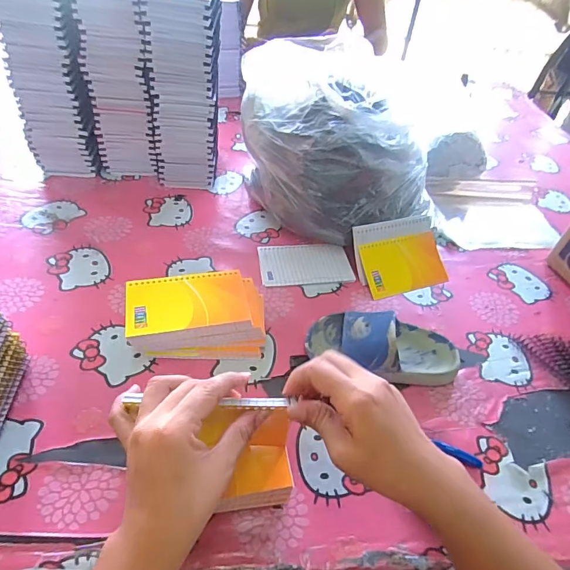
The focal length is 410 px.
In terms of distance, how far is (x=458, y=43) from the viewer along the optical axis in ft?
5.71

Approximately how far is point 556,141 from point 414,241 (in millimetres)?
673

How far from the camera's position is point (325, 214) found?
0.57 meters

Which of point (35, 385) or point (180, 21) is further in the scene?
point (180, 21)

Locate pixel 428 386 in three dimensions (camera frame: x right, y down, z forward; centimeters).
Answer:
(16.4, 11.6, 47.3)

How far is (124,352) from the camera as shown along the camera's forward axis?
0.48 metres

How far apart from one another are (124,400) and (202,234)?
361 mm

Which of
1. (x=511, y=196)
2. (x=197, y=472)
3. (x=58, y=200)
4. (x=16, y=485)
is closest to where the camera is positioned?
(x=197, y=472)

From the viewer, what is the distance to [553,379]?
496 mm

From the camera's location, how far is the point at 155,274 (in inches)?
22.37

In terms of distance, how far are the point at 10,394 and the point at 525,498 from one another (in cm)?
51.8

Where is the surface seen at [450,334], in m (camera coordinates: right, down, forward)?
(0.218, 0.066, 0.545)

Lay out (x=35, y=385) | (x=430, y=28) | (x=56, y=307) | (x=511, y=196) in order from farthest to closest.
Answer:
(x=430, y=28) > (x=511, y=196) > (x=56, y=307) > (x=35, y=385)

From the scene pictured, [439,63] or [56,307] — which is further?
[439,63]

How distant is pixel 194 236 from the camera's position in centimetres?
62.8

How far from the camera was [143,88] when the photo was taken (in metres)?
0.63

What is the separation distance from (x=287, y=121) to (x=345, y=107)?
0.09m

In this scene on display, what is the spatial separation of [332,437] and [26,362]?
13.90 inches

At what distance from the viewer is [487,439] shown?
440 mm

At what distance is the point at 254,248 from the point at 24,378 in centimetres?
32.9

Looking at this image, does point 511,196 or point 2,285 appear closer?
point 2,285

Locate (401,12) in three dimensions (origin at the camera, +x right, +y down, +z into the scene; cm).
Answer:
(46.3, -108.1, 163.4)

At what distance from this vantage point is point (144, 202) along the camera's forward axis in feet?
2.21
